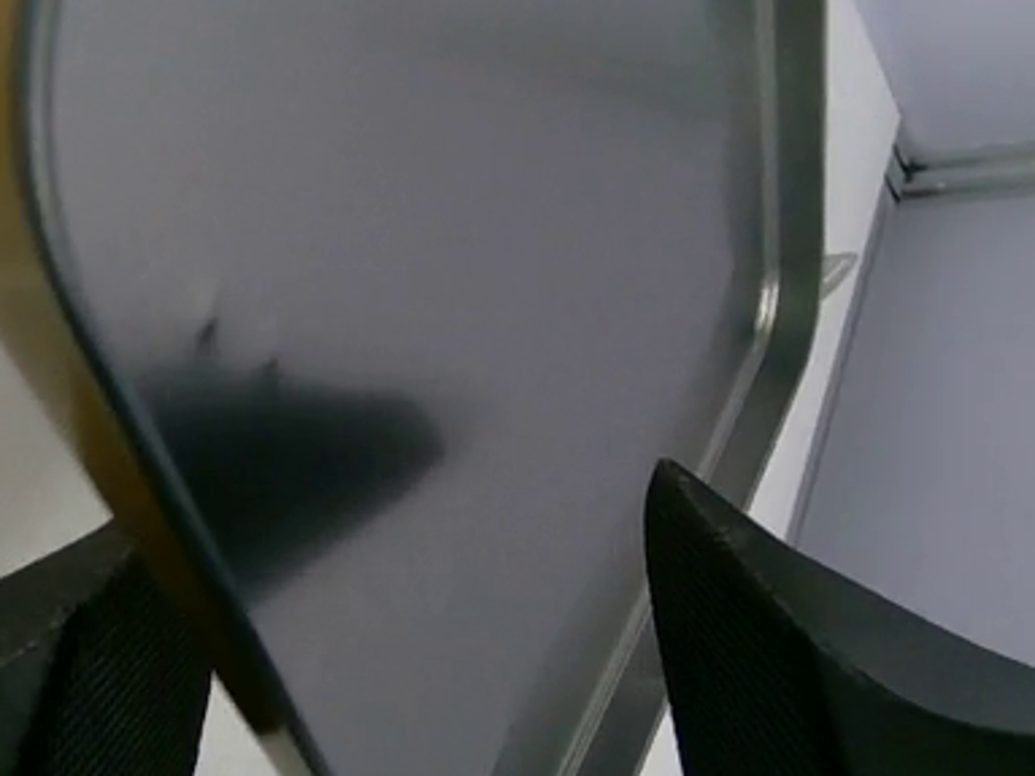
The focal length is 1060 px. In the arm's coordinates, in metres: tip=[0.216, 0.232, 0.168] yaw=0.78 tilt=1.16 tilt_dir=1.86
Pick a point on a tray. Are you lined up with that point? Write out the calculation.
Tray: at (382, 206)
Spot straight below the gripper: (435, 483)
Offset right in the image ≈ -0.026 m
Offset up in the image ≈ 0.033 m
Image right, in the arm's axes = (cos(yaw), sin(yaw)) = (cos(0.78), sin(0.78)) = (0.711, 0.703)
Image up, in the arm's axes = (-sin(yaw), cos(yaw)) = (-0.703, 0.711)
Move = offset right × image right + offset up × image up = -0.026 × (0.711, 0.703) + 0.033 × (-0.703, 0.711) = (-0.042, 0.005) m
New position = tip + move = (0.216, 0.232) + (-0.042, 0.005) = (0.174, 0.237) m
Distance to move = √((-0.042)² + 0.005²) = 0.042 m
Lined up (within 0.02 m)? 0.042 ≥ 0.02, so no
